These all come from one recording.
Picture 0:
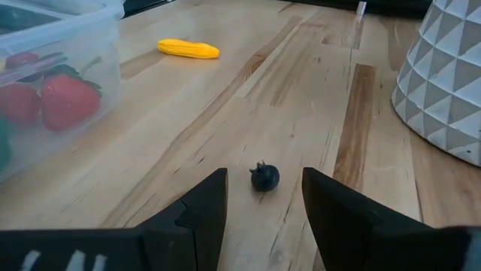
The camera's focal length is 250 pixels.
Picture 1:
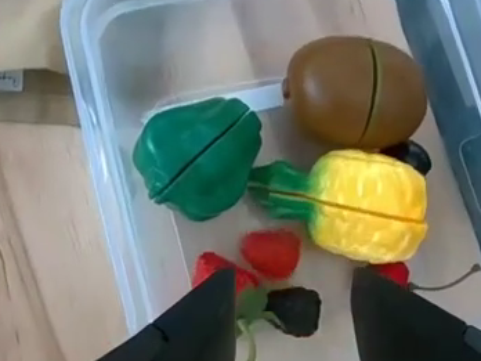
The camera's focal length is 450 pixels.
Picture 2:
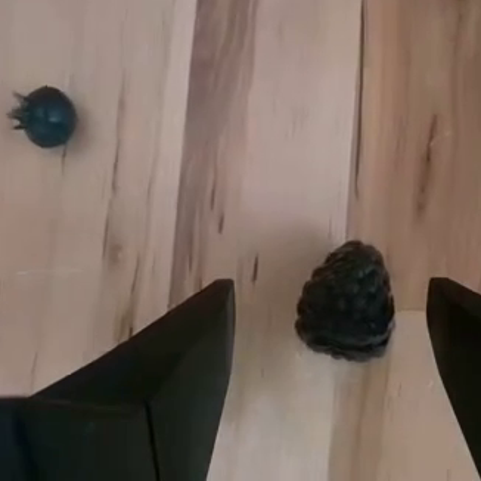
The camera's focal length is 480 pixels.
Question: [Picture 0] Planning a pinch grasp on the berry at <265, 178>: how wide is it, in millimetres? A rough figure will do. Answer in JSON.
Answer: {"value_mm": 15}

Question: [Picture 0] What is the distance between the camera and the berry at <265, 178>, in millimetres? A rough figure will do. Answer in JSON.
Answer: {"value_mm": 124}

